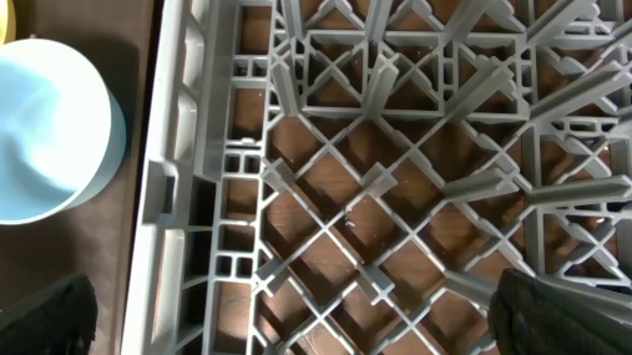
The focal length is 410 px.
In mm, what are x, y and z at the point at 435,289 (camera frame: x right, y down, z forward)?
(76, 71, 268)

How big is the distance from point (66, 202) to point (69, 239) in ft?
0.193

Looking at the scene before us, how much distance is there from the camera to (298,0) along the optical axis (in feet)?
0.740

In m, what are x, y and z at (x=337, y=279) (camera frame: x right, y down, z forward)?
(0.013, 0.067, 0.273)

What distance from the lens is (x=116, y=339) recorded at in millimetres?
267

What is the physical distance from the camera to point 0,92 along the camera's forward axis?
10.18 inches

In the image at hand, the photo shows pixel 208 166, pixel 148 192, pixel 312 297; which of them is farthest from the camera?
pixel 312 297

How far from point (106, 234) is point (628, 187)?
0.299m

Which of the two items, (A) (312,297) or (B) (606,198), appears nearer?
(B) (606,198)

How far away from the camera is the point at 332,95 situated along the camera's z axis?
11.02 inches

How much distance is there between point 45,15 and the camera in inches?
11.70

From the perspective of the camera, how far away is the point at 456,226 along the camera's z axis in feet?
0.904

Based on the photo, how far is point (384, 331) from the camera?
0.269 meters

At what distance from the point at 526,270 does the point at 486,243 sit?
0.088ft

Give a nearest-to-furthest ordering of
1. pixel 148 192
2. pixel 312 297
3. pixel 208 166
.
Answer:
pixel 148 192, pixel 208 166, pixel 312 297

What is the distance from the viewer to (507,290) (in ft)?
0.311

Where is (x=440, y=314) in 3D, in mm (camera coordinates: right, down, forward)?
(80, 88, 270)

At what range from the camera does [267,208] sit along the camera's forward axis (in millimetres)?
278

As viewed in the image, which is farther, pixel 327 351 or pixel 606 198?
pixel 327 351

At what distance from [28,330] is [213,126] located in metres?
0.185

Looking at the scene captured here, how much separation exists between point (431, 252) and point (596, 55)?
0.561ft

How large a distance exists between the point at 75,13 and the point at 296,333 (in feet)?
0.949

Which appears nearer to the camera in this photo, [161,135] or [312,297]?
[161,135]
